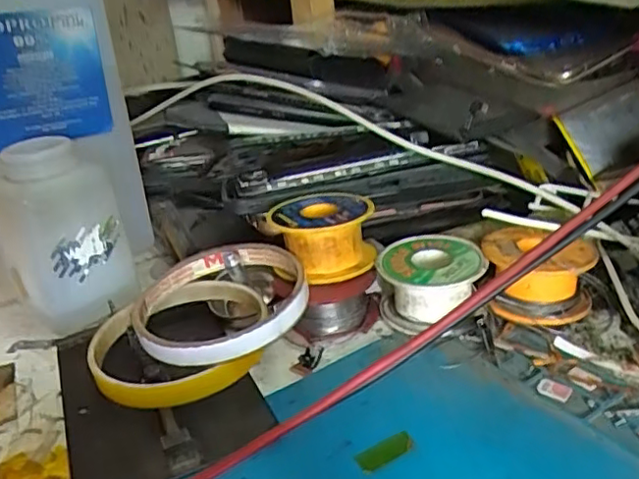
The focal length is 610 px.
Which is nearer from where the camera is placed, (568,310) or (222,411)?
(222,411)

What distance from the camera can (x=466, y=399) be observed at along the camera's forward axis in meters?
0.25

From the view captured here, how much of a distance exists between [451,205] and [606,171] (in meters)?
0.10

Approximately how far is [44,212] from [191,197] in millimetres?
135

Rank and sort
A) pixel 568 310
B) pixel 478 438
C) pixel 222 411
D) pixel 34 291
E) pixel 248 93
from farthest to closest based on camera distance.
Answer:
pixel 248 93, pixel 34 291, pixel 568 310, pixel 222 411, pixel 478 438

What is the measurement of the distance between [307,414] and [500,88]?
0.27m

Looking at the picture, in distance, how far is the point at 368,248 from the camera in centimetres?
31.4

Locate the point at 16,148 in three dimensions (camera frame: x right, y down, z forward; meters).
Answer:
(-0.152, -0.045, 0.304)

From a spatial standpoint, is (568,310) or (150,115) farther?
(150,115)

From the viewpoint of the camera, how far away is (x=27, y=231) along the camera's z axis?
0.30m

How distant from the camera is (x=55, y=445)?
0.25 metres

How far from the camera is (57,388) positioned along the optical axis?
286 millimetres

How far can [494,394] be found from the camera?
0.25 meters

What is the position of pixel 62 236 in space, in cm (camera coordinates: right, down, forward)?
(-12.7, -0.2, 30.1)

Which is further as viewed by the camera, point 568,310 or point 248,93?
point 248,93

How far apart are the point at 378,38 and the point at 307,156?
0.352ft

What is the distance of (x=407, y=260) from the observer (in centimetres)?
30.1

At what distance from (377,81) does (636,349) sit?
23.2cm

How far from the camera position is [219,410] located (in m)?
0.26

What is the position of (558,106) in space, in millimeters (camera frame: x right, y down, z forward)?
(146, -81, 372)

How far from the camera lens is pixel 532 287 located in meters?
0.28

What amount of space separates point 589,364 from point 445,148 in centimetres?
14.3

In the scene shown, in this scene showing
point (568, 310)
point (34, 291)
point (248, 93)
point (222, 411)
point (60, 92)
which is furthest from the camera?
point (248, 93)
